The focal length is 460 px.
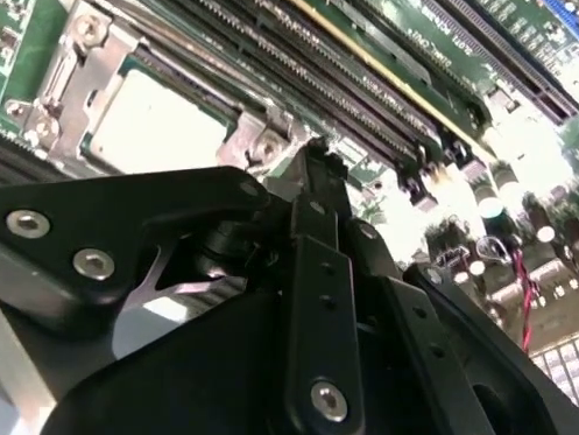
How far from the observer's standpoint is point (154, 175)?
10.1 centimetres

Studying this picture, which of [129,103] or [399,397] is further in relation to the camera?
[129,103]

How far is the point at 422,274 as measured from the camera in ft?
0.386

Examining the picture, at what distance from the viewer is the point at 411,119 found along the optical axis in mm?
156

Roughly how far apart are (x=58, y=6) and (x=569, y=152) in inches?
7.03

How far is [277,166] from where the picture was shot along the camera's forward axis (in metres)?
0.170

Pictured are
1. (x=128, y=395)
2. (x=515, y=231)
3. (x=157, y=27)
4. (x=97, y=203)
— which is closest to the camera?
(x=128, y=395)

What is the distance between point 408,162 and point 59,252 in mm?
125

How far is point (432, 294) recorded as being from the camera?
0.365 ft

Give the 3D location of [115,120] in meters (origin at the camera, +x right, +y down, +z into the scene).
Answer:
(-0.061, -0.034, 0.160)

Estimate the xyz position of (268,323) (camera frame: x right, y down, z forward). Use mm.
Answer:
(-4, 19, 83)

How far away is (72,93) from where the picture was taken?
0.509ft

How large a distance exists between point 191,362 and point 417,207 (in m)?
0.111

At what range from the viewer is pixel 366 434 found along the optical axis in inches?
2.78

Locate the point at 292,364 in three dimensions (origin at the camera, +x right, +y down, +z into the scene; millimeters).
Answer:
(0, 21, 67)

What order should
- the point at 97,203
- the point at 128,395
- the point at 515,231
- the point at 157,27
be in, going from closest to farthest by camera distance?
the point at 128,395
the point at 97,203
the point at 157,27
the point at 515,231

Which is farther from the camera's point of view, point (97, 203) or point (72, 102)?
point (72, 102)

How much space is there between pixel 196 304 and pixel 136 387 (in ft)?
0.546

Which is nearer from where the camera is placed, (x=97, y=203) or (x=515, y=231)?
(x=97, y=203)

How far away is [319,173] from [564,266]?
0.107m

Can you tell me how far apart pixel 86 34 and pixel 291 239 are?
9.7 centimetres

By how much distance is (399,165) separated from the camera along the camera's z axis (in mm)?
166

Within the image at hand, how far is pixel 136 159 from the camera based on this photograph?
170 mm
